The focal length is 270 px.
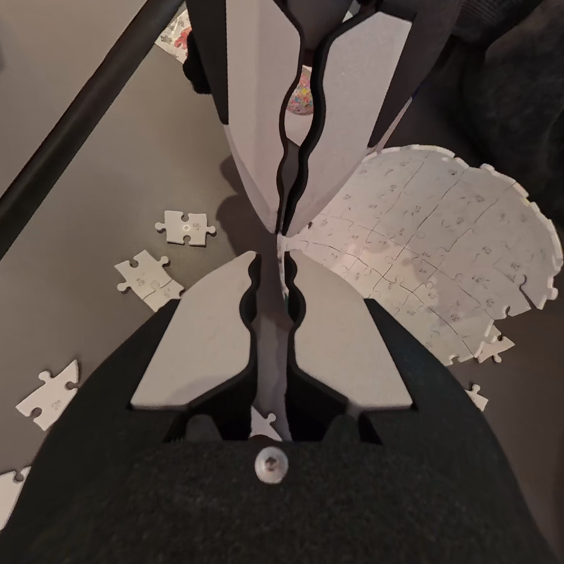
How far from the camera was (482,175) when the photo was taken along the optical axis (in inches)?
5.58

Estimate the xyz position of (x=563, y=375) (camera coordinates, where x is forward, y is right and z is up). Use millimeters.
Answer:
(262, 257, -85)

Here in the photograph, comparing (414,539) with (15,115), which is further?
(15,115)

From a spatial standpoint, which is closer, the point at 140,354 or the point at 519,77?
the point at 140,354

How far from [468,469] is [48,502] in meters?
0.076

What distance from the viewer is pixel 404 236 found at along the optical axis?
20.5 cm

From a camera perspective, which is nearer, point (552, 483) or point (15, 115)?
point (15, 115)

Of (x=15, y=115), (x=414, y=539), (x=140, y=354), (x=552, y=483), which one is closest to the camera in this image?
(x=414, y=539)

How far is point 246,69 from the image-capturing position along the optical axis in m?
0.098

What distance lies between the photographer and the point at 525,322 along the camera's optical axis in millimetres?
261

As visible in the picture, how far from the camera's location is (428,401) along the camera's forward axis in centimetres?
6.5

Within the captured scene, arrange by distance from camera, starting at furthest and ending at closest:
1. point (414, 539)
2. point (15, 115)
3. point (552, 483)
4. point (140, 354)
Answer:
point (552, 483)
point (15, 115)
point (140, 354)
point (414, 539)

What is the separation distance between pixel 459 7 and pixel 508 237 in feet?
0.360

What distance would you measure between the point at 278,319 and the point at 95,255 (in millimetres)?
138

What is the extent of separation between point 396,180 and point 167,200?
6.36 inches

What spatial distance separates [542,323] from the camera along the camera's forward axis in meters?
0.265

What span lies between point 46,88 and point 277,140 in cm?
21.1

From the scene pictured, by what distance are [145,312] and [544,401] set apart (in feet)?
1.131

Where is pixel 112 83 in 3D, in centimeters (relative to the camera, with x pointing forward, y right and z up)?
(20.6, -13.3, 15.5)

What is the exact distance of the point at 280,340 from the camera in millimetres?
210

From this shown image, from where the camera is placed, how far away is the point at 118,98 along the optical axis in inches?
8.09

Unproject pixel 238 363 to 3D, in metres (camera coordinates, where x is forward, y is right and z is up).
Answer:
(0.072, -0.012, -0.021)

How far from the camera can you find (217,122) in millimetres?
221
